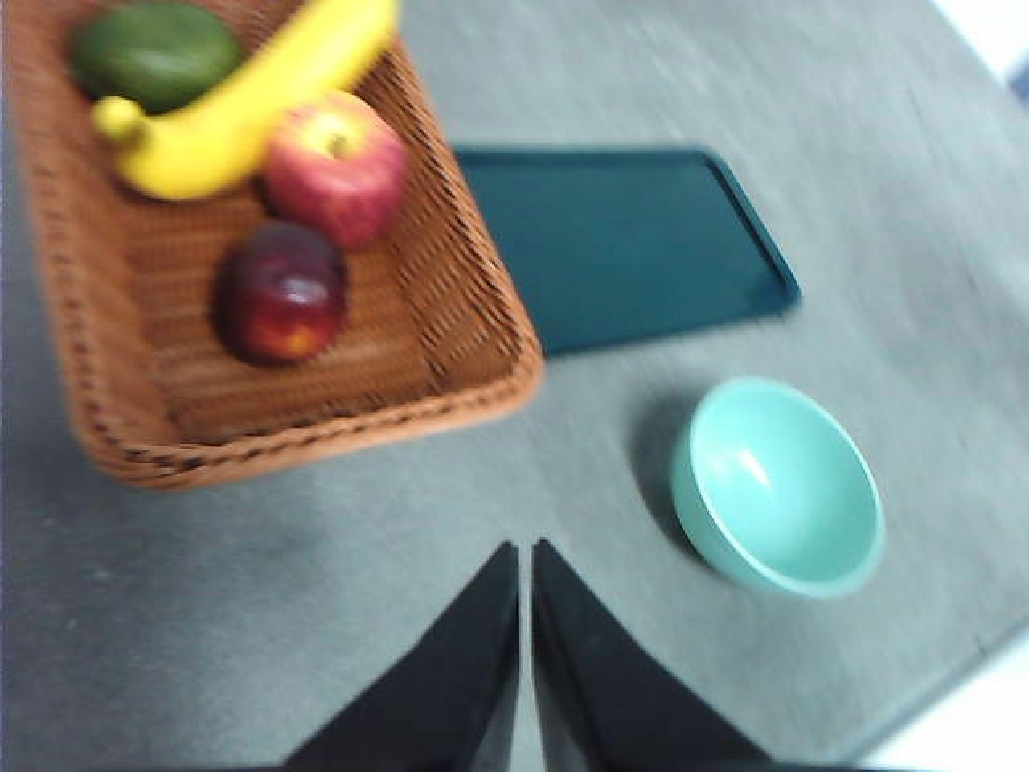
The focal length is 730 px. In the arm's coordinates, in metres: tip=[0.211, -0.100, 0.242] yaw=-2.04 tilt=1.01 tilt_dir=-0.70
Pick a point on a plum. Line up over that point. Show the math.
Plum: at (282, 290)
Going straight down, the gripper lands at: (343, 765)
Error right in the image ≈ -0.060 m
Error up in the image ≈ 0.168 m
Image right, in the arm's axes = (cos(yaw), sin(yaw)) = (cos(-2.04), sin(-2.04)) = (-0.452, -0.892)
Image up, in the arm's axes = (-sin(yaw), cos(yaw)) = (0.892, -0.452)
Move = error right × image right + error up × image up = -0.060 × (-0.452, -0.892) + 0.168 × (0.892, -0.452) = (0.177, -0.022) m
New position = tip + move = (0.211, -0.100) + (0.177, -0.022) = (0.388, -0.122) m
Length of the move = √(0.177² + (-0.022)²) = 0.178 m
Lined up before moving (within 0.02 m)? 0.178 ≥ 0.02, so no
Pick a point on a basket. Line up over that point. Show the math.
Basket: at (468, 322)
Going straight down, the gripper lands at: (343, 765)
Error right in the image ≈ 0.029 m
Error up in the image ≈ 0.199 m
Image right, in the arm's axes = (cos(yaw), sin(yaw)) = (cos(-2.04), sin(-2.04)) = (-0.452, -0.892)
Image up, in the arm's axes = (-sin(yaw), cos(yaw)) = (0.892, -0.452)
Move = error right × image right + error up × image up = 0.029 × (-0.452, -0.892) + 0.199 × (0.892, -0.452) = (0.164, -0.116) m
New position = tip + move = (0.211, -0.100) + (0.164, -0.116) = (0.375, -0.216) m
Length of the move = √(0.164² + (-0.116)²) = 0.201 m
Lined up before moving (within 0.02 m)? 0.201 ≥ 0.02, so no
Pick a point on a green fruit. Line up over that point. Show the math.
Green fruit: at (155, 49)
Going straight down, the gripper lands at: (343, 765)
Error right in the image ≈ -0.144 m
Error up in the image ≈ 0.299 m
Image right, in the arm's axes = (cos(yaw), sin(yaw)) = (cos(-2.04), sin(-2.04)) = (-0.452, -0.892)
Image up, in the arm's axes = (-sin(yaw), cos(yaw)) = (0.892, -0.452)
Move = error right × image right + error up × image up = -0.144 × (-0.452, -0.892) + 0.299 × (0.892, -0.452) = (0.332, -0.007) m
New position = tip + move = (0.211, -0.100) + (0.332, -0.007) = (0.543, -0.107) m
Length of the move = √(0.332² + (-0.007)²) = 0.332 m
Lined up before moving (within 0.02 m)? 0.332 ≥ 0.02, so no
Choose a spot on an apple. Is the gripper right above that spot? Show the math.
Apple: at (335, 166)
Going straight down, the gripper lands at: (343, 765)
Error right in the image ≈ -0.050 m
Error up in the image ≈ 0.242 m
Image right, in the arm's axes = (cos(yaw), sin(yaw)) = (cos(-2.04), sin(-2.04)) = (-0.452, -0.892)
Image up, in the arm's axes = (-sin(yaw), cos(yaw)) = (0.892, -0.452)
Move = error right × image right + error up × image up = -0.050 × (-0.452, -0.892) + 0.242 × (0.892, -0.452) = (0.238, -0.065) m
New position = tip + move = (0.211, -0.100) + (0.238, -0.065) = (0.449, -0.165) m
Length of the move = √(0.238² + (-0.065)²) = 0.247 m
Lined up (within 0.02 m)? 0.247 ≥ 0.02, so no
